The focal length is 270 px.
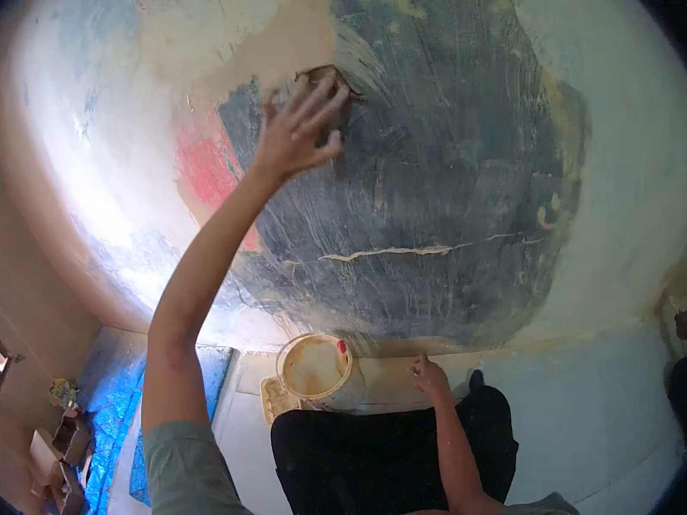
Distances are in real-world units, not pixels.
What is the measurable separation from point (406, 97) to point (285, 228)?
0.320m

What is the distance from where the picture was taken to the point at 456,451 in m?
0.350

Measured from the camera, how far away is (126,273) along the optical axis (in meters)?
0.737

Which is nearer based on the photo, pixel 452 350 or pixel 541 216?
pixel 541 216

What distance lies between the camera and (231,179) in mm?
435

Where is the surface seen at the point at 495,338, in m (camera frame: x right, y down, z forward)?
(0.424, 0.219, 0.623)

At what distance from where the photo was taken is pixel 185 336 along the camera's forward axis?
0.224 metres

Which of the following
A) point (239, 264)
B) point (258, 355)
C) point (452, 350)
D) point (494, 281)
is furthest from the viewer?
point (258, 355)

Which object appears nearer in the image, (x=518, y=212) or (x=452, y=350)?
(x=518, y=212)

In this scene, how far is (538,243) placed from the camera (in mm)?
415

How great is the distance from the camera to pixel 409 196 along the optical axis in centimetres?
41.0

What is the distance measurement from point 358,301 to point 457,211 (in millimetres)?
309

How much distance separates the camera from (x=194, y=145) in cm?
39.2

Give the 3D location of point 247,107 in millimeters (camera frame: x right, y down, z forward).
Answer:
(-144, -233, 339)

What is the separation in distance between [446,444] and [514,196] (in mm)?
453

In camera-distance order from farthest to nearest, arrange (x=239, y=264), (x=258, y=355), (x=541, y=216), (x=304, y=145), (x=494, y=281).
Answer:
1. (x=258, y=355)
2. (x=239, y=264)
3. (x=494, y=281)
4. (x=541, y=216)
5. (x=304, y=145)

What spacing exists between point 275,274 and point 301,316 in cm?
15.7

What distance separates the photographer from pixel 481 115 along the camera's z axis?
0.299 m

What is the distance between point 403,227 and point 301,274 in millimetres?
248

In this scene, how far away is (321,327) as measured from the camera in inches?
27.45

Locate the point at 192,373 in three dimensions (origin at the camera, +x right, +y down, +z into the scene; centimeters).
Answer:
(-14.5, 11.3, 20.8)

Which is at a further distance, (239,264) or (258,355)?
(258,355)

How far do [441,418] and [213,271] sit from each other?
469 millimetres
